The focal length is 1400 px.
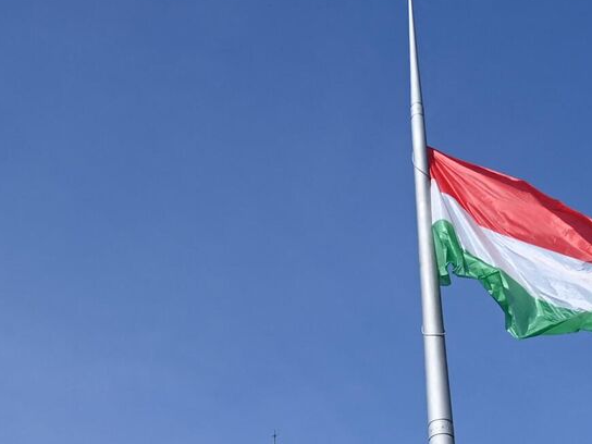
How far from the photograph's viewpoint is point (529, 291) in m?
20.1

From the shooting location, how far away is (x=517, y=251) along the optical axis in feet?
66.4

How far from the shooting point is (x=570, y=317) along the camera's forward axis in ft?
65.1

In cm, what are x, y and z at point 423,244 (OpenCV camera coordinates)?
(175, 30, 1910)

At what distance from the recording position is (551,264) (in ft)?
66.1

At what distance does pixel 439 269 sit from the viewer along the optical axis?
20171 millimetres

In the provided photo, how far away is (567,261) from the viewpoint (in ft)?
66.0

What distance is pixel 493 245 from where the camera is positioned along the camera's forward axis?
2022 centimetres

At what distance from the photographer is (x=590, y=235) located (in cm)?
2023

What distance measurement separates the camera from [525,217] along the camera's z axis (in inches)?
802
